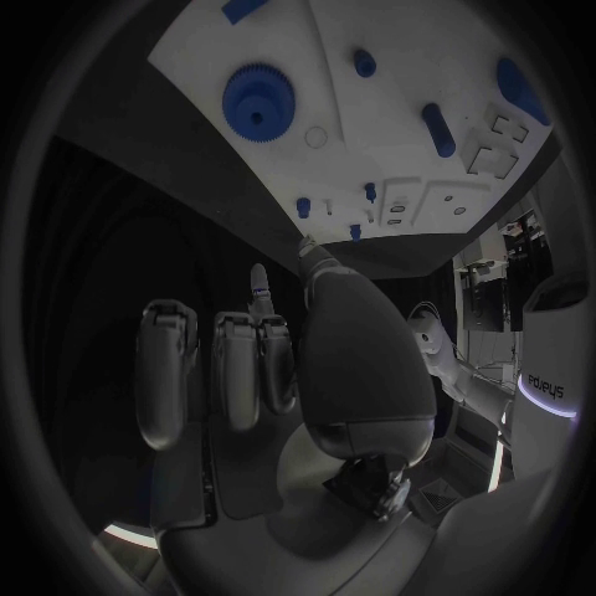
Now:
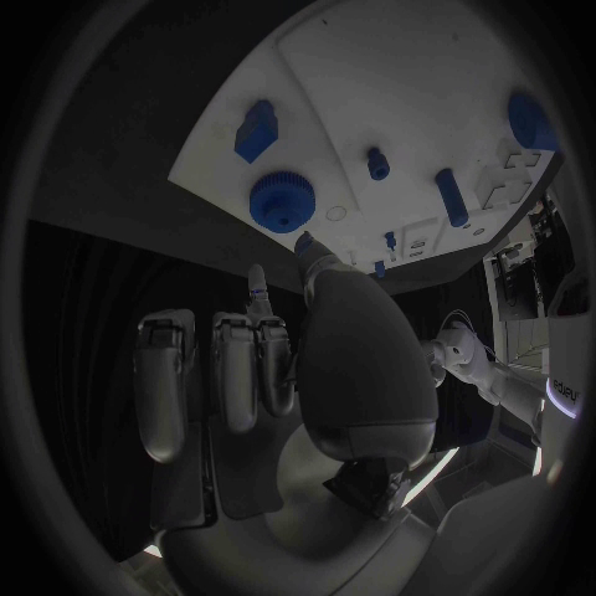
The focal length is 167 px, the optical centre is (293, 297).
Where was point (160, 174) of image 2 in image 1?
[141, 56]
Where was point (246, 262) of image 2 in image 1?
[212, 195]
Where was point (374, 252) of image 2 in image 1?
[351, 210]
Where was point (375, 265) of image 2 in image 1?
[351, 228]
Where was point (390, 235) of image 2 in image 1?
[370, 186]
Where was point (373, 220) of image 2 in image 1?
[354, 158]
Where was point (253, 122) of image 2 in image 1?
out of view
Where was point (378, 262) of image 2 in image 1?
[354, 226]
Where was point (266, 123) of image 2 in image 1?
out of view
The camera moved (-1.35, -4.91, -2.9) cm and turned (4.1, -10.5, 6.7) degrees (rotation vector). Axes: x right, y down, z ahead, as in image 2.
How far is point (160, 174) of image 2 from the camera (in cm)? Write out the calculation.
Same point in image 1: (141, 56)
Lens distortion: too large to triangulate
Depth ≈ 9.8 cm
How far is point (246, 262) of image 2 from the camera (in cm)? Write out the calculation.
Same point in image 1: (212, 195)
Lens distortion: too large to triangulate
Depth ≈ 28.0 cm
